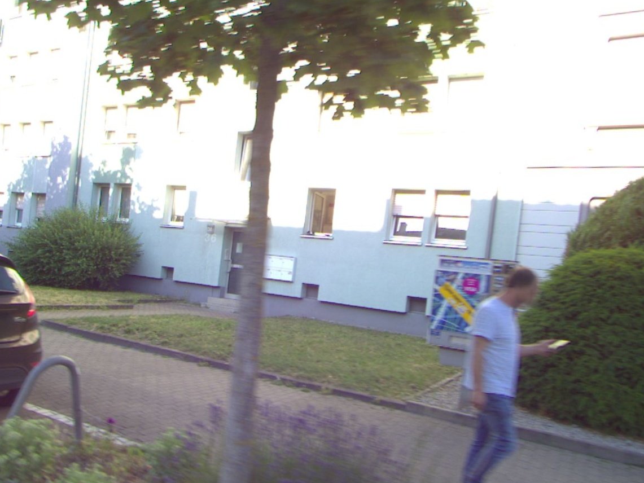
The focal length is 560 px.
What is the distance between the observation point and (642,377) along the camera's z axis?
6.13 metres

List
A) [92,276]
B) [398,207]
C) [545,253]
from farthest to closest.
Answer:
1. [92,276]
2. [398,207]
3. [545,253]

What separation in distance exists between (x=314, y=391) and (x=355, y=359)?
2.19 metres

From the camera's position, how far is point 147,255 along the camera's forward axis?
61.0ft

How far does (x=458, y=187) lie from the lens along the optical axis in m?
14.0

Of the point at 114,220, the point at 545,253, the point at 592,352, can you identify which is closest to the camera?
the point at 592,352

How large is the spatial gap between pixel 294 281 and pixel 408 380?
327 inches

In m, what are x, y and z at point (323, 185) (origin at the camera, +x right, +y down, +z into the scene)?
(0.02, -1.47, 15.76)

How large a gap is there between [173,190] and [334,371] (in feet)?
41.6

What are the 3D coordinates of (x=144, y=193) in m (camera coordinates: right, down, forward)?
(-6.14, -1.58, 18.95)

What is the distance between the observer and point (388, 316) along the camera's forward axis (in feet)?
47.9

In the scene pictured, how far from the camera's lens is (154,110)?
10.8 feet

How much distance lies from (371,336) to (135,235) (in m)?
9.92

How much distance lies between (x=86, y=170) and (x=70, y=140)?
1.20 meters

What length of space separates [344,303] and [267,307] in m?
12.5

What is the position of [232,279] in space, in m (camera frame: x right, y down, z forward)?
(-2.82, 1.14, 17.34)

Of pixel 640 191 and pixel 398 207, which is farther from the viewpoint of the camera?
pixel 398 207

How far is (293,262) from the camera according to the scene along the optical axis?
1569 cm

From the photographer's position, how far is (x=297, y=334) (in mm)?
11786

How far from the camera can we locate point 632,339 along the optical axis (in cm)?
625

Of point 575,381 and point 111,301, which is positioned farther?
point 111,301

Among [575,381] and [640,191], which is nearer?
[575,381]

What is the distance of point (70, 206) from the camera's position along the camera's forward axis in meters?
20.3
